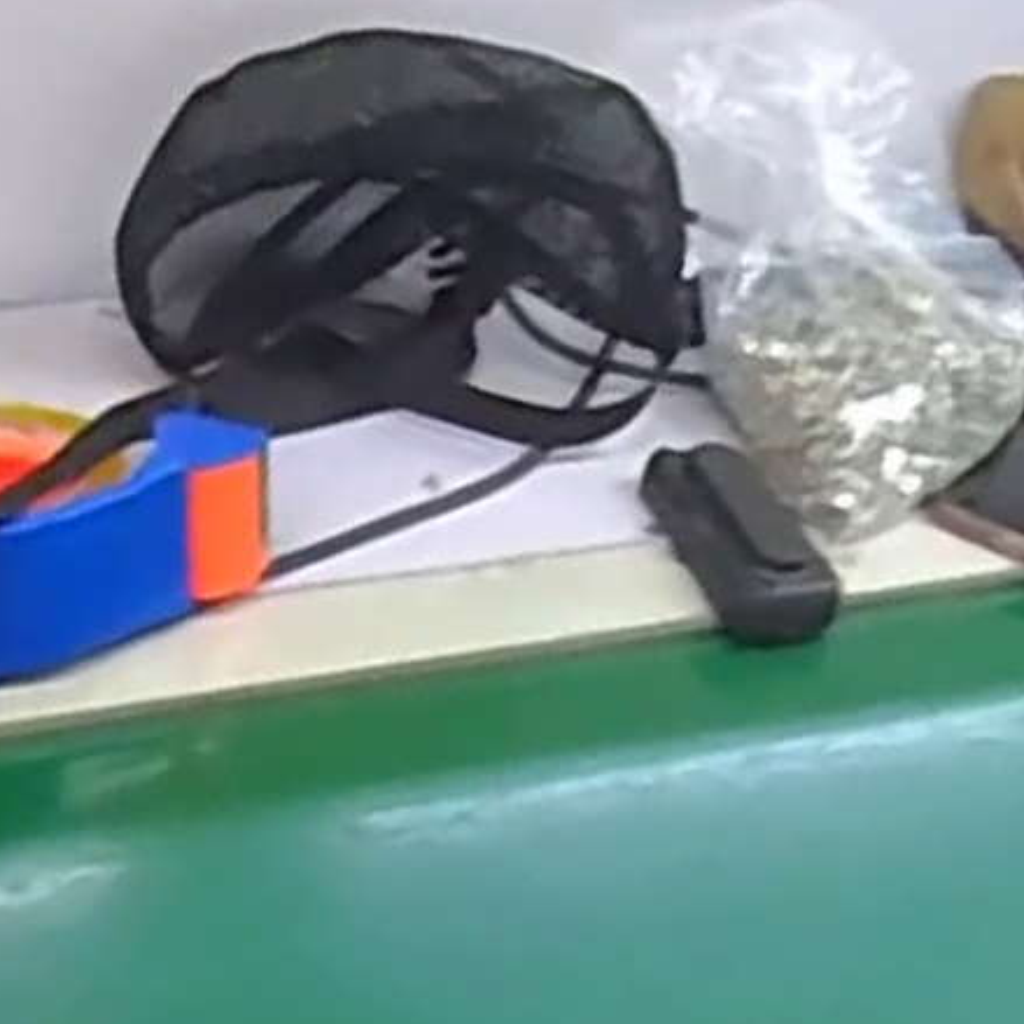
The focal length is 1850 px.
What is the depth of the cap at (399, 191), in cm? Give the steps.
Edge pixels: (114, 235), (688, 235)
Actual size ~ 26.2 cm
Size in the image = 688 - 114 = 574 px
Depth = focal length * actual size / size in the image = 1850 * 26.2 / 574 = 84.4 cm
